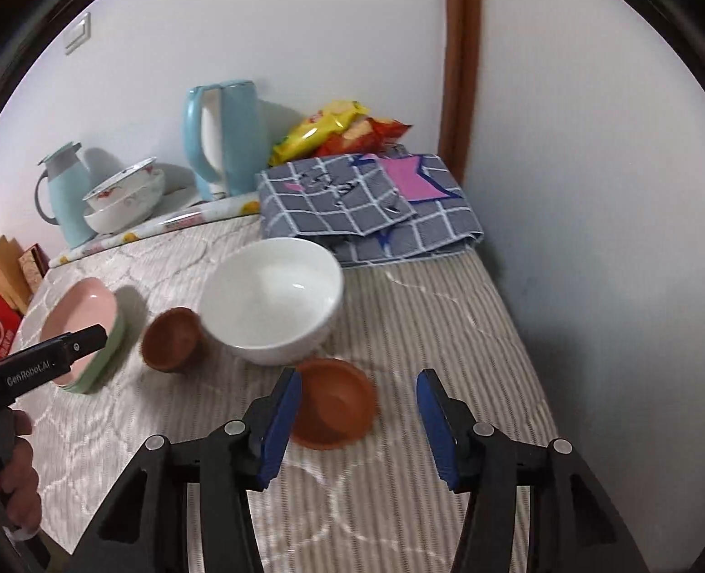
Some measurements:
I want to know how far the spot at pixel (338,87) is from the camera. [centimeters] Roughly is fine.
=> 45
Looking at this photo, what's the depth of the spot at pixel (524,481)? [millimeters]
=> 56
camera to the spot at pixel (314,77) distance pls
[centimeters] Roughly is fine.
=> 43
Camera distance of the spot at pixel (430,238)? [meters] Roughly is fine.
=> 0.31
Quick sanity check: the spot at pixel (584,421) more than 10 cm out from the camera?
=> yes
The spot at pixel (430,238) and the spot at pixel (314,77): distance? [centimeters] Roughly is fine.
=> 40
